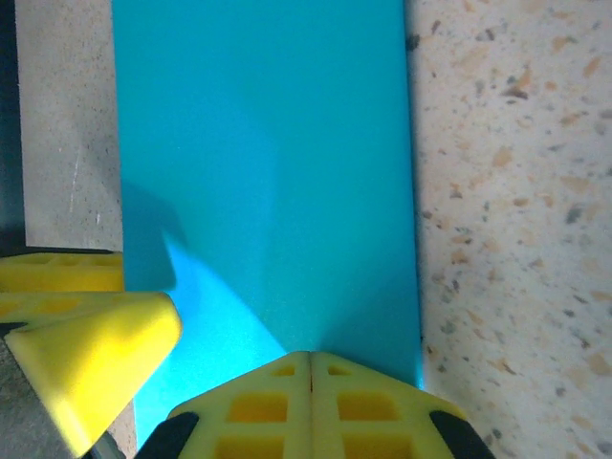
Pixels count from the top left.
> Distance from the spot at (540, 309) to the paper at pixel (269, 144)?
Best guess: 70 mm.
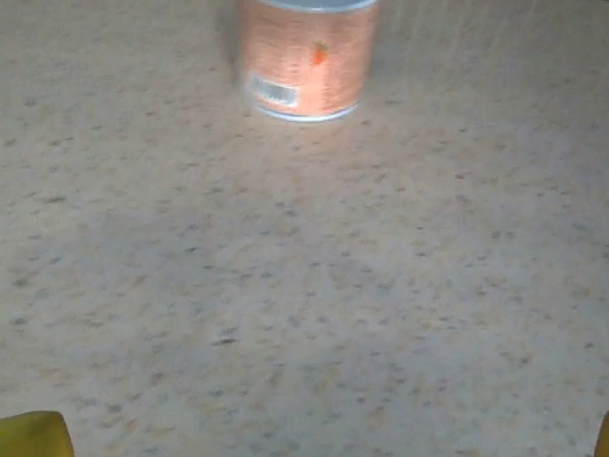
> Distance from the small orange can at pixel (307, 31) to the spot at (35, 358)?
Best guess: 179 mm.
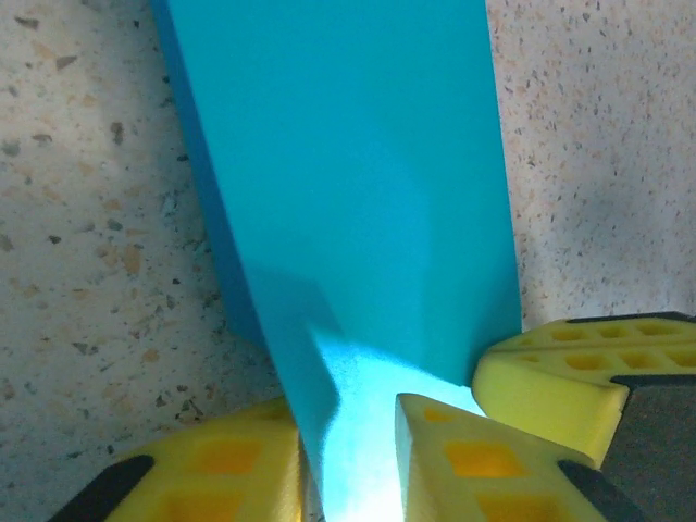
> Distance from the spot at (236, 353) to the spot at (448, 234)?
Best guess: 65 mm.
